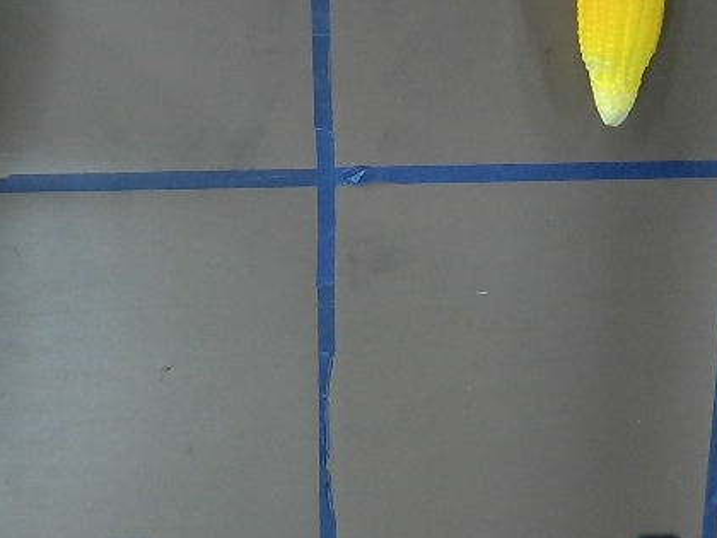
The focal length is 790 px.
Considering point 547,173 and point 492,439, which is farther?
point 492,439

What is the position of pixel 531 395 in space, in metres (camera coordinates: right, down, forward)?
(0.104, 0.076, 0.481)

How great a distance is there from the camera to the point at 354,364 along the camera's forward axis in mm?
469

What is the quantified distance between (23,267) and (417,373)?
23.6 centimetres

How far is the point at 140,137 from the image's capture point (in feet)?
1.42

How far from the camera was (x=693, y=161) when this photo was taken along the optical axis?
1.506 feet

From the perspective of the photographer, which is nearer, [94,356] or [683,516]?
[94,356]

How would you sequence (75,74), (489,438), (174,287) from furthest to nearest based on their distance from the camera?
(489,438)
(174,287)
(75,74)

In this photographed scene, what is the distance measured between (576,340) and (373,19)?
220 millimetres

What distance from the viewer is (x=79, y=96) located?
427 mm

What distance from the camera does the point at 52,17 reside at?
1.370 feet

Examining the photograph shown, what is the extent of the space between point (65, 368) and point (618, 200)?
334 millimetres

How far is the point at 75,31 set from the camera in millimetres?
420

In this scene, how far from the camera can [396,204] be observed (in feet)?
1.48

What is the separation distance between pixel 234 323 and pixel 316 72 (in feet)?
0.49

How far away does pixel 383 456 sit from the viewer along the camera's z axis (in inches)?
18.98

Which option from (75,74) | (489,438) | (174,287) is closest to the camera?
(75,74)

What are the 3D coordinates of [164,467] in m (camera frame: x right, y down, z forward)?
(-0.117, 0.120, 0.473)

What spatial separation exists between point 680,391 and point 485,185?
0.579ft

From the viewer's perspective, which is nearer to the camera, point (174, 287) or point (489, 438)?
point (174, 287)

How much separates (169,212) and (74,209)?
5.3 centimetres

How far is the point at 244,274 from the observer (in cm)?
45.3

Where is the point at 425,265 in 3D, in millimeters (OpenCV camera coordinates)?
(39, -2, 460)
